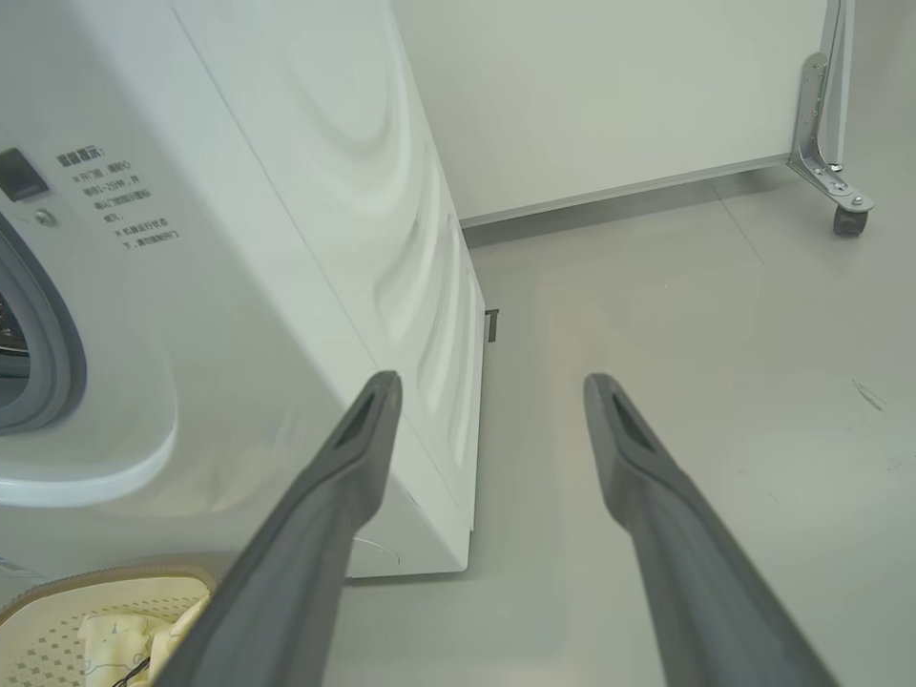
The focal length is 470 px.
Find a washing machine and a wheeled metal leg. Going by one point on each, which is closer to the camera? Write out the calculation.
Washing machine: at (162, 235), depth ≈ 19.7 cm
Wheeled metal leg: at (820, 173), depth ≈ 70.5 cm
Compare the depths: 19.7 < 70.5
Closer to the camera: washing machine
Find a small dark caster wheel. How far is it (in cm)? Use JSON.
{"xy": [849, 220], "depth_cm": 65.8}
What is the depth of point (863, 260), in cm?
63.2
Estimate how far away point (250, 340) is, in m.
0.24
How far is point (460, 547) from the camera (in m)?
0.43
